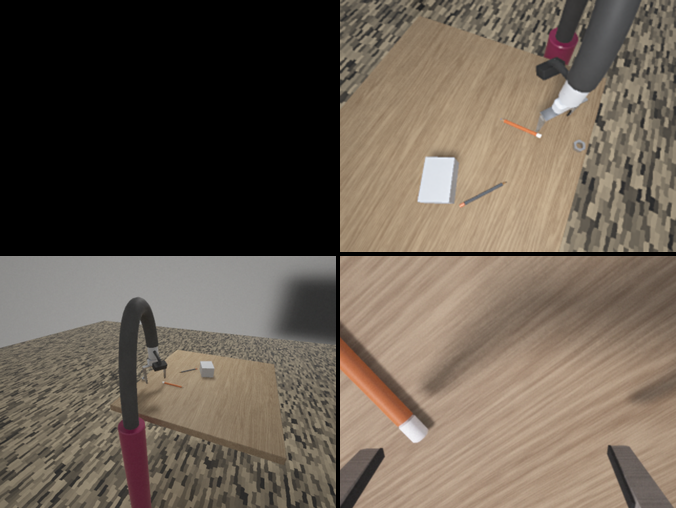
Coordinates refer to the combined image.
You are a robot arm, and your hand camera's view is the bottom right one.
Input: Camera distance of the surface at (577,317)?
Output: about 4.8 inches
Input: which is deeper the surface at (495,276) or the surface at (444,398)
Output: the surface at (444,398)
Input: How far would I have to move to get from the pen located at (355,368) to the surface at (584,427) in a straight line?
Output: about 4.0 inches
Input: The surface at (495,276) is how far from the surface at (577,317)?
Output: about 1.4 inches
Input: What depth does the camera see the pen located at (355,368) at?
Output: about 5.2 inches
